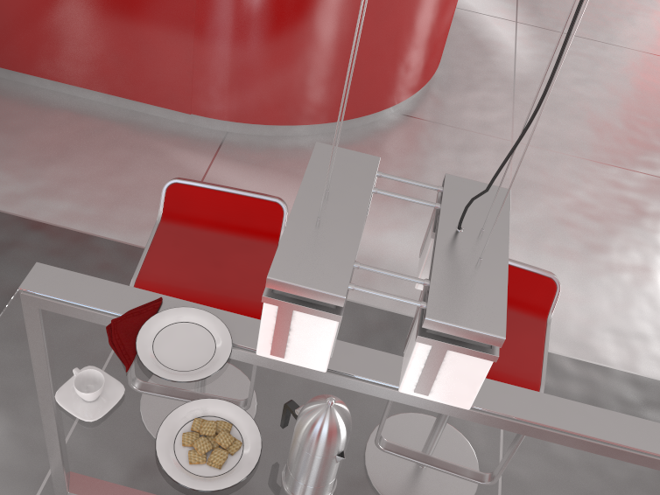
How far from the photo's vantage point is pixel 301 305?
0.97m

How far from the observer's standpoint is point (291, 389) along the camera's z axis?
5.66 feet

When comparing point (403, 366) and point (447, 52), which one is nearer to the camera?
point (403, 366)

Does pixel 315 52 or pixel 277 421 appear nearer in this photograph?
pixel 277 421

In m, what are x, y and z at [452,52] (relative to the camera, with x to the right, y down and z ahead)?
(0.79, -1.26, 5.01)

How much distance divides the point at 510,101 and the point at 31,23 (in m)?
2.72

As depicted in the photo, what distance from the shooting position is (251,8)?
3510 millimetres

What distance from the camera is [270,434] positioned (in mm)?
1637

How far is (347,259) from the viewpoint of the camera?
999mm

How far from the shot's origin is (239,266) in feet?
7.64

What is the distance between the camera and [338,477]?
5.22 ft

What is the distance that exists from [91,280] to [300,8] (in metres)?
2.09

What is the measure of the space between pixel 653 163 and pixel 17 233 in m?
3.40

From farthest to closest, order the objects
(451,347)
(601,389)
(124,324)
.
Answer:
(601,389) → (124,324) → (451,347)

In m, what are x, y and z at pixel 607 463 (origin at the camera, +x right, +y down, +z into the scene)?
(0.61, 0.48, 1.72)

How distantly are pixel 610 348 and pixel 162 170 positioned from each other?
2.20 meters

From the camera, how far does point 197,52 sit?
369cm

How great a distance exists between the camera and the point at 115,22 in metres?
3.66

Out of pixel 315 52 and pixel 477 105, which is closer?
pixel 315 52

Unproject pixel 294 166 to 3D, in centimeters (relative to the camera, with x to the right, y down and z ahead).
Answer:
(-18, -41, 391)

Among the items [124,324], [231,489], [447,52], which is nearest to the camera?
[231,489]

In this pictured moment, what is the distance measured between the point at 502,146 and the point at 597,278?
1.02m

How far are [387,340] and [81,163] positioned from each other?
1.69 m
